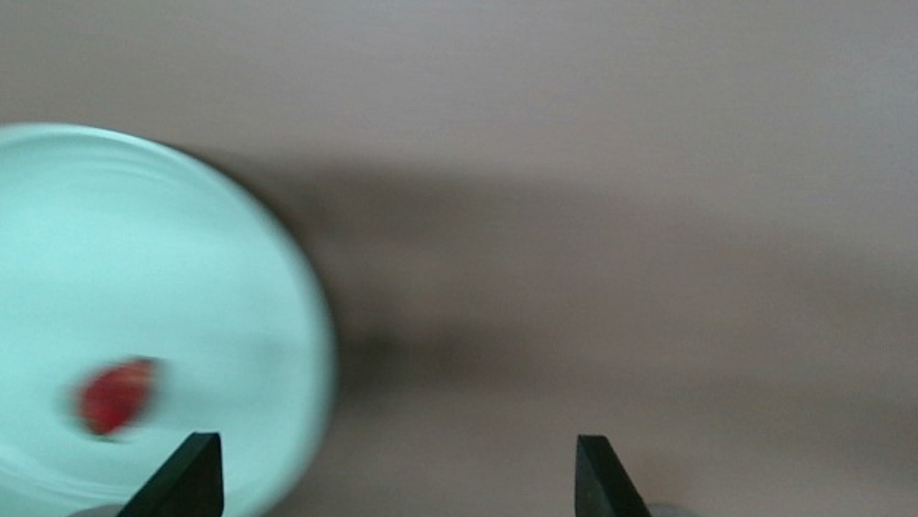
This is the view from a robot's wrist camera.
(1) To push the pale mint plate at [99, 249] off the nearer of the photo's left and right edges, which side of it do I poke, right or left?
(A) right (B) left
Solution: (A) right
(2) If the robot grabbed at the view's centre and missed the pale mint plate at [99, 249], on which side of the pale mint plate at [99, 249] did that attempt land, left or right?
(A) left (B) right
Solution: (B) right
